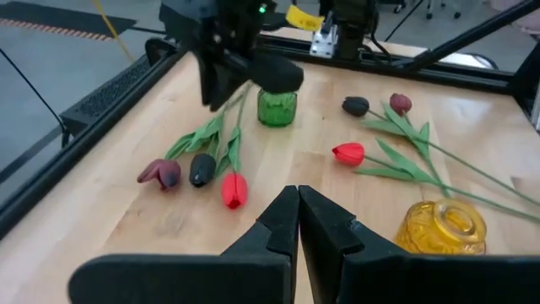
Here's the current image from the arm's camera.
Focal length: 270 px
What's the range from the camera to the green vase near (x=276, y=105)? Reply in plain English. Close to 44.5 cm.
width of the red tulip near (x=348, y=151)? Reply in plain English. About 4.3 cm across.
Is the width of the near-black tulip near (x=203, y=163) above 2.2 cm? Write 1 for yes and 0 for no. 1
